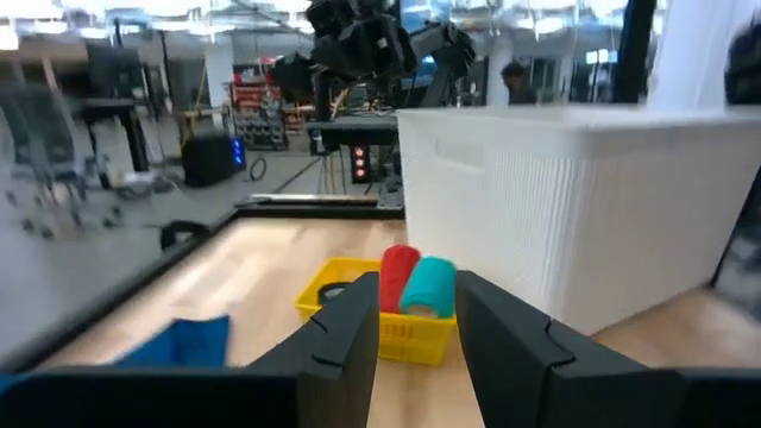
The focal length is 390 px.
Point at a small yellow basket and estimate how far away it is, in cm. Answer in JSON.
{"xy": [413, 337], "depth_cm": 34.7}
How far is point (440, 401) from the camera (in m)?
0.311
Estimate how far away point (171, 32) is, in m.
4.369
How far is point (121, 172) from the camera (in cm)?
400.4
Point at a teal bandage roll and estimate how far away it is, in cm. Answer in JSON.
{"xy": [426, 301], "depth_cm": 33.5}
